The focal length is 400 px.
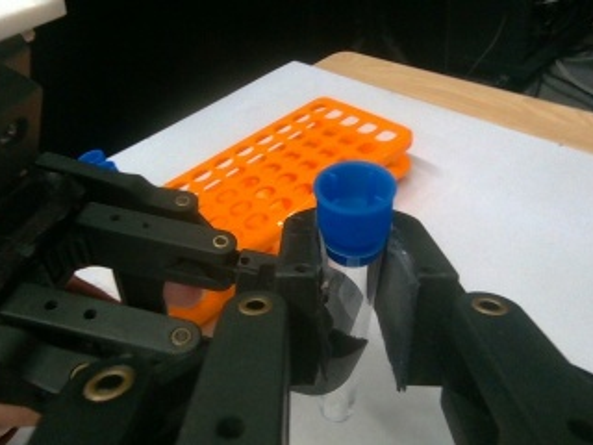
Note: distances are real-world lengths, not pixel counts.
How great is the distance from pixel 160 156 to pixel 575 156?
432 mm

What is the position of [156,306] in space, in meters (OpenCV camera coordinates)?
(-0.051, 0.031, 0.148)

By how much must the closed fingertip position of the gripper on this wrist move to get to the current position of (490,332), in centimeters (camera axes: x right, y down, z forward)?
(1.8, 1.1, -5.1)

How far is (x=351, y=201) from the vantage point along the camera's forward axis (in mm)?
72

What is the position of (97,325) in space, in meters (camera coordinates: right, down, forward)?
(-0.048, 0.025, 0.098)

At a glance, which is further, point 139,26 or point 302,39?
point 302,39

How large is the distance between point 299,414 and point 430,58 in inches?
60.38

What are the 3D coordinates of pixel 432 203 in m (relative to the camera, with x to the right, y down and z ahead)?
(0.115, -0.016, 0.336)

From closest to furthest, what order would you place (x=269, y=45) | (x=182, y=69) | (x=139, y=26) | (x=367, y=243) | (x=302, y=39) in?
(x=367, y=243), (x=139, y=26), (x=182, y=69), (x=269, y=45), (x=302, y=39)

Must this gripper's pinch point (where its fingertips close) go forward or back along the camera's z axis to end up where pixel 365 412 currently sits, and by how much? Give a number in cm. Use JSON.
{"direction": "forward", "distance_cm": 11.6}

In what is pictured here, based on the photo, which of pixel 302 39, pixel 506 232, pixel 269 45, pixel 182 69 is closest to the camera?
pixel 506 232

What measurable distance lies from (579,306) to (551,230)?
0.07m

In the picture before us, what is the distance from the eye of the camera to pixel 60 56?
34.20 inches

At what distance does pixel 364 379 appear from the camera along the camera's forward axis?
9.55 inches

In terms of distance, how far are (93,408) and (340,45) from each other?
164.5 cm

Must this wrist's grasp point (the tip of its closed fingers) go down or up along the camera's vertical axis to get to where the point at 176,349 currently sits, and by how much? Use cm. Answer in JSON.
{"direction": "down", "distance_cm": 2.4}

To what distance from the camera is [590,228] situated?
0.28 meters

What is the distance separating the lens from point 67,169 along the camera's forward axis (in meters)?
0.13

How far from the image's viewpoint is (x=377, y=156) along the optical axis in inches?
12.63

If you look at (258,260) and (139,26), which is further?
(139,26)

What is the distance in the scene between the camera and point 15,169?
114 millimetres

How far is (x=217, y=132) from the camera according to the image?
50.2cm

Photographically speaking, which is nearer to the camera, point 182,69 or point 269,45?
point 182,69

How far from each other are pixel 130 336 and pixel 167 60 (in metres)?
1.09

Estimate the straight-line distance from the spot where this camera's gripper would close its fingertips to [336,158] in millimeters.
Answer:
225

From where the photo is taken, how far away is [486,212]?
0.32 m

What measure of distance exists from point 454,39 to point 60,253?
5.169ft
